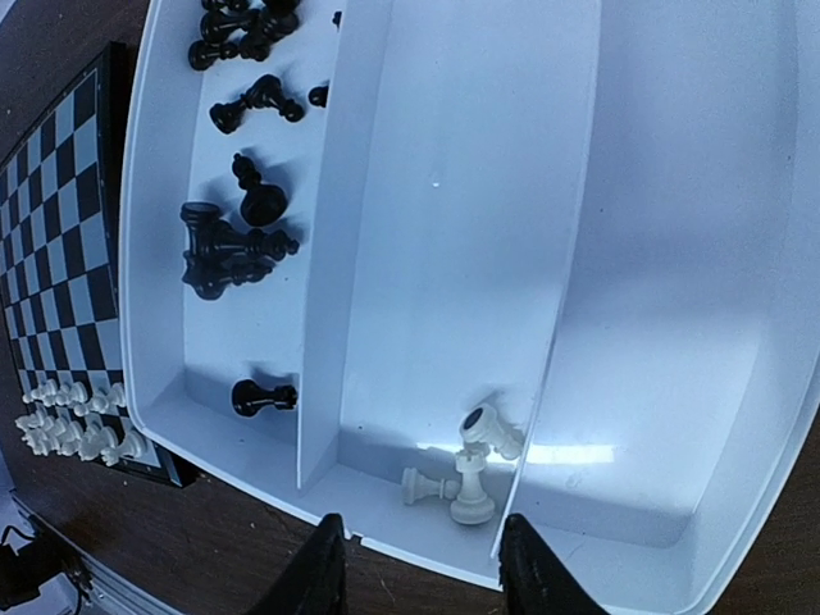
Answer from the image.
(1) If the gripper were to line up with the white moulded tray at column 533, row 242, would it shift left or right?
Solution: Right.
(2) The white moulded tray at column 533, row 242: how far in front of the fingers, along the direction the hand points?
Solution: 78 millimetres.
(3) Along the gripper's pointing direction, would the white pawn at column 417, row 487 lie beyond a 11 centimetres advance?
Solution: No.
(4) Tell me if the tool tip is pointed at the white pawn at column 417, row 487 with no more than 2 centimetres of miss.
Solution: No.
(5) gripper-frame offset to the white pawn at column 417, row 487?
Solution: 2 millimetres left, 48 millimetres down and 60 millimetres forward.
